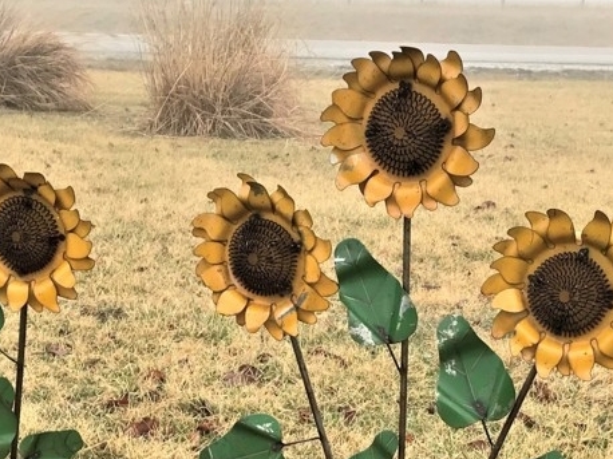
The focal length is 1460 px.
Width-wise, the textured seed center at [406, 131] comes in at 16 centimeters.
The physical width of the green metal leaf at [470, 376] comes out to 12 centimeters.
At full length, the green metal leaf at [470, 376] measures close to 19 centimeters.
